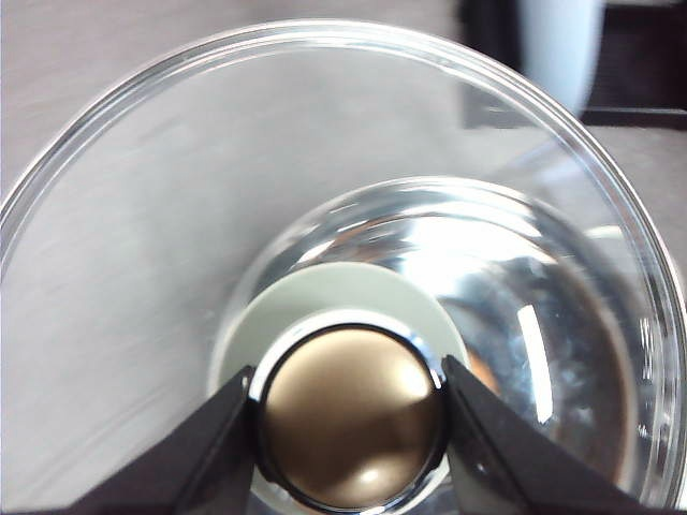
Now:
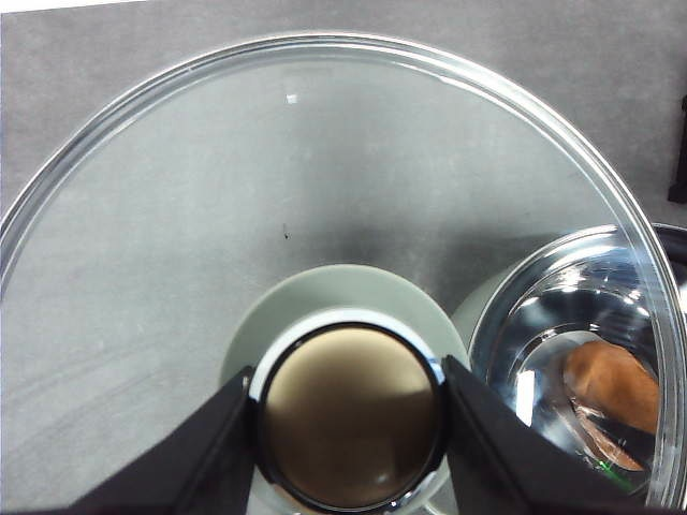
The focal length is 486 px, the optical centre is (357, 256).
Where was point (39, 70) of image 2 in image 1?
out of view
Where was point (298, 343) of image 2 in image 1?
moved
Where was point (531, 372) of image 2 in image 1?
hidden
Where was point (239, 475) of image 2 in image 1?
on the gripper
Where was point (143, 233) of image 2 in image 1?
out of view
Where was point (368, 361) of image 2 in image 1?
moved
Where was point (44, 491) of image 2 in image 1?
out of view
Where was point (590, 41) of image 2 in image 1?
out of view
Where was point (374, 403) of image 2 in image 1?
moved
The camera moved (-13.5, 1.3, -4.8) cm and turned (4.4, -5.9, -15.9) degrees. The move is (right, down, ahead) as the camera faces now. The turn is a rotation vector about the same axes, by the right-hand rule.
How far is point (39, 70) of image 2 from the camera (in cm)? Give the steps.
Same point in image 1: out of view, so can't triangulate
Depth ~ 53.1 cm
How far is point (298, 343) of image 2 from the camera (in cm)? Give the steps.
Same point in image 1: it moved, so can't triangulate
Depth ~ 10.7 cm
